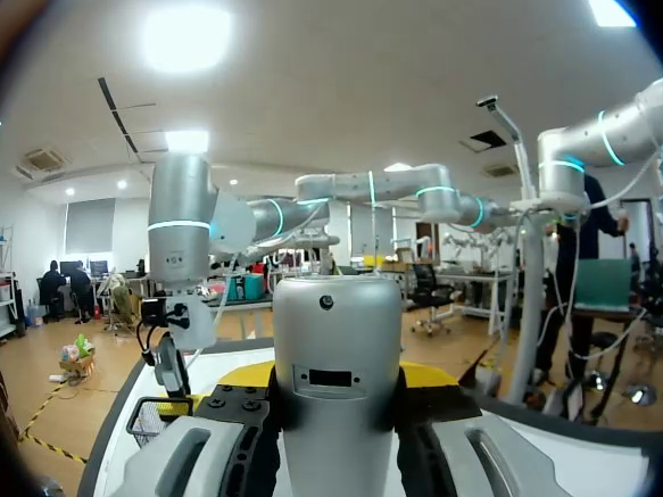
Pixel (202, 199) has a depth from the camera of 30.3 centimeters.
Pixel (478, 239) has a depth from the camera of 332.4 centimeters.
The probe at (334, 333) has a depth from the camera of 7.1 centimeters.
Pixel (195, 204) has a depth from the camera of 28.8 centimeters.
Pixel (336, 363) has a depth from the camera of 7.1 centimeters.
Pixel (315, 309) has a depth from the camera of 7.3 centimeters.
